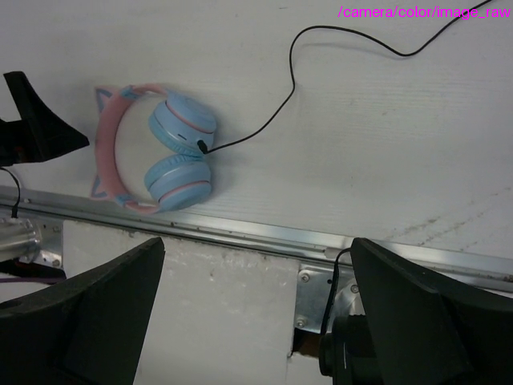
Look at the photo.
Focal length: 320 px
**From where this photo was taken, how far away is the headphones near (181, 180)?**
38.1 cm.

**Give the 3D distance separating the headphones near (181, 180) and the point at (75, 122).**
26.4 cm.

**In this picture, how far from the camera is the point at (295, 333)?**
41.2 cm.

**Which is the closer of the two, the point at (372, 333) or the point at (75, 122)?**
The point at (372, 333).

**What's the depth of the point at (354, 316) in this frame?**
28.9 cm.

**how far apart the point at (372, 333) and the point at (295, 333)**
31.5 cm.

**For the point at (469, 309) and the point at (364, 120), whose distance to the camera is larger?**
The point at (364, 120).

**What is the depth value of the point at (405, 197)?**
36.0 cm.

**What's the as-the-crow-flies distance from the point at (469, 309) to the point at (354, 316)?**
24.3 cm.

